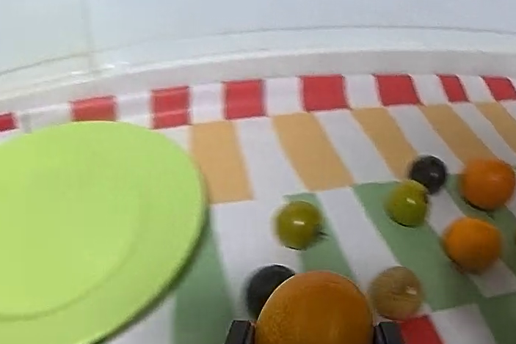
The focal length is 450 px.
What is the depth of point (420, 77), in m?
0.429
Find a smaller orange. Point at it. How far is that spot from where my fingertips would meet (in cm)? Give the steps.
Where the fingertips would meet: at (312, 337), depth: about 13.1 cm
Smaller orange: at (471, 242), depth: about 24.8 cm
Ahead = object depth - fingertip depth = 24.8 - 13.1 = 11.7 cm
Right of the fingertips: about 9.1 cm
Down from the fingertips: about -2.2 cm
Distance = sqrt(ahead^2 + right^2 + down^2) = sqrt(11.7^2 + 9.1^2 + (-2.2)^2) = 15.0 cm
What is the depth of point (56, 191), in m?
0.279
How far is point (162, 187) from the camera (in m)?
0.277
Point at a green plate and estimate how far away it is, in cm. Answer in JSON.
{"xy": [51, 239], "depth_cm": 24.7}
